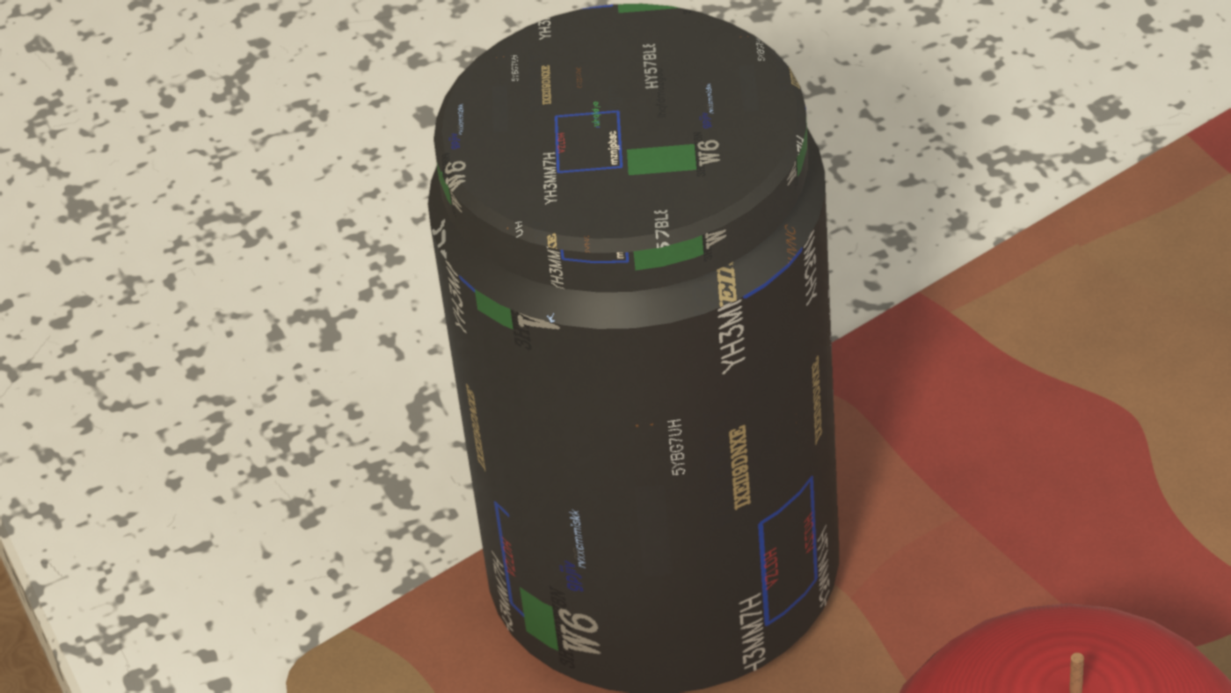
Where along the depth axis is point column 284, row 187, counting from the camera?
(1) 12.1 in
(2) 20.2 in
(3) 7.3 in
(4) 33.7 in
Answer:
4
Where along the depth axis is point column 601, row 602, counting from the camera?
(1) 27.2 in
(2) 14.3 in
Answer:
1
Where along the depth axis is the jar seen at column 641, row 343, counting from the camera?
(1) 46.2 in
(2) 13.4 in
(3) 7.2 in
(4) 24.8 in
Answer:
4
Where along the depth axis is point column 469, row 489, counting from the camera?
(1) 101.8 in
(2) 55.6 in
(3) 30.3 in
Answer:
3
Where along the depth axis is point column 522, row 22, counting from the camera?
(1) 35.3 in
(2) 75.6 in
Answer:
1
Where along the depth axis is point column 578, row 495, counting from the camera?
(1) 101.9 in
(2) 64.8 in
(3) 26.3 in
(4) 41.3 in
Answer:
3
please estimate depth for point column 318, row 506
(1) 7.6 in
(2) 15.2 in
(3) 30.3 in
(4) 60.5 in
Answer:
3
